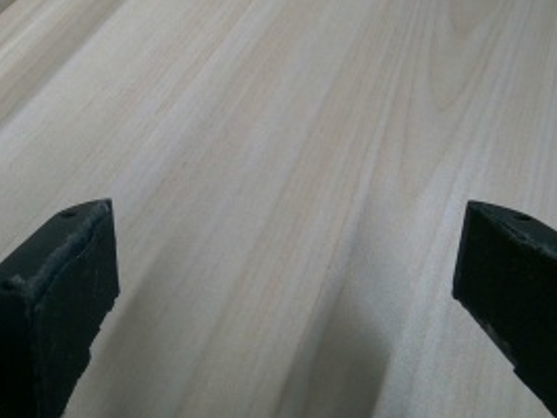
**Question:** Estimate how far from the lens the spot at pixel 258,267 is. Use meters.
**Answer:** Around 0.125 m.

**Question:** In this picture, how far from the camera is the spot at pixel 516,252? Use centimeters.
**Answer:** It's about 7.4 cm away.

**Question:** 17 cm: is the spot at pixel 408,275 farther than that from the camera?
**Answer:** no

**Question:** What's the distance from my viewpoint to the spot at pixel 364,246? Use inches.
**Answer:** 5.3 in from the camera.

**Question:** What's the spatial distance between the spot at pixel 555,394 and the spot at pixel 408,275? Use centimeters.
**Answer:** Looks like 6.5 cm.

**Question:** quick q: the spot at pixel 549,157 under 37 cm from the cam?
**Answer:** yes

